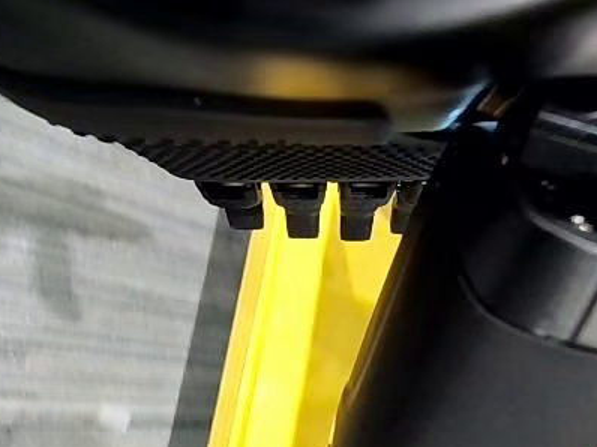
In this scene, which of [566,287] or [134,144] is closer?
[566,287]

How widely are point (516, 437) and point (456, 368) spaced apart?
0.054 ft

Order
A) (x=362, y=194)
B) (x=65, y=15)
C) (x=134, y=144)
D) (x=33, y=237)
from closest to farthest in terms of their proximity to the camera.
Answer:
(x=65, y=15) → (x=134, y=144) → (x=362, y=194) → (x=33, y=237)

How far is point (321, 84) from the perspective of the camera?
6.0 centimetres

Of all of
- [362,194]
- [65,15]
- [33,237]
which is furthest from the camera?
[33,237]

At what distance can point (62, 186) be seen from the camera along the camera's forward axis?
0.583 metres

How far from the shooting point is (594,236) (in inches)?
2.27

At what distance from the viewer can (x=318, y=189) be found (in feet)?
0.585

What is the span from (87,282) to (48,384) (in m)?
0.129

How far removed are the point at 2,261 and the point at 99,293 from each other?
0.108 metres

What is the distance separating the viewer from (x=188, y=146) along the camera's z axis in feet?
0.287

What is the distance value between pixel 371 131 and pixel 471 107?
14mm

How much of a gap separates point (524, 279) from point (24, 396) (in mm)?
622

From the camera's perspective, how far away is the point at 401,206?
169mm

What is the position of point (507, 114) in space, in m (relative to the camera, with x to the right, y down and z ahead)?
(0.030, -0.015, 0.064)

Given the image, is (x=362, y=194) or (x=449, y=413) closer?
(x=449, y=413)

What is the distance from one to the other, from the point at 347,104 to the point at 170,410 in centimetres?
66.3

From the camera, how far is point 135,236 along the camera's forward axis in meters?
0.628

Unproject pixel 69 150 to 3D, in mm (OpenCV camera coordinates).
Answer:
(-277, -86, 591)

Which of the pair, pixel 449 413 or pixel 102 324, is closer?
pixel 449 413

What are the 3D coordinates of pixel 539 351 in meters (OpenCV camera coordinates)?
(0.036, 0.019, 0.063)

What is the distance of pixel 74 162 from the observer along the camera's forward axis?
23.36 inches

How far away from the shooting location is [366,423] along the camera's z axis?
82 millimetres
